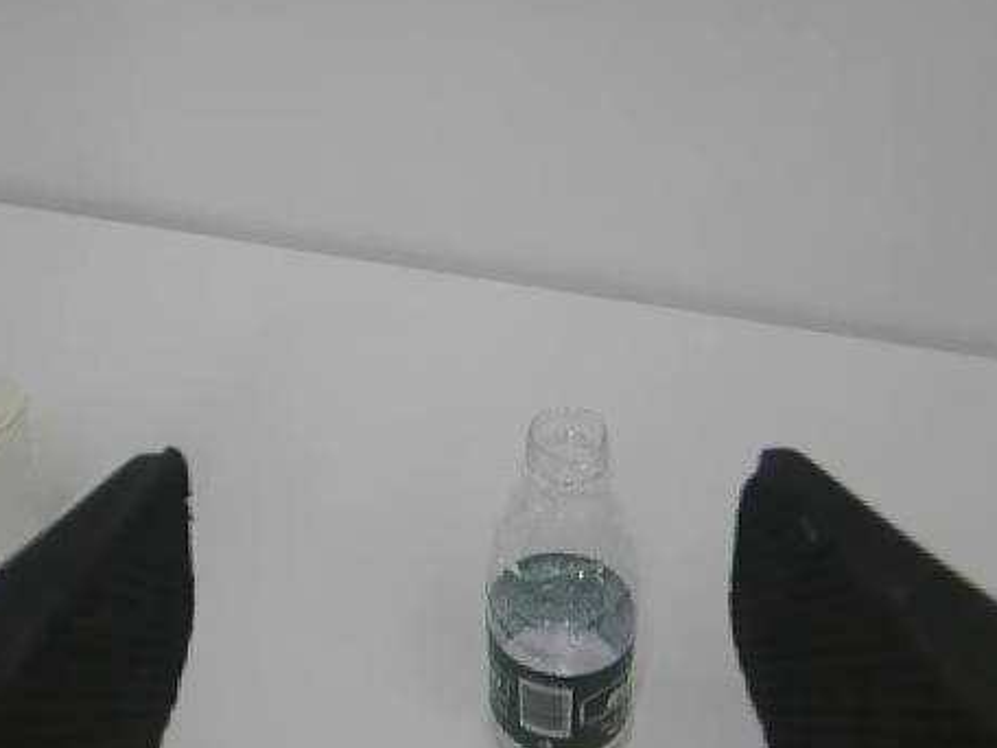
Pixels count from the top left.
Calculate the tool-frame translation, excluding approach, that aligns the gripper with the bottle at pixel (560, 585). Use mm. Answer: right 39, down 178
Tool tip moves 80 mm along its heading. Still short of the bottle at pixel (560, 585) afterwards? Answer: yes
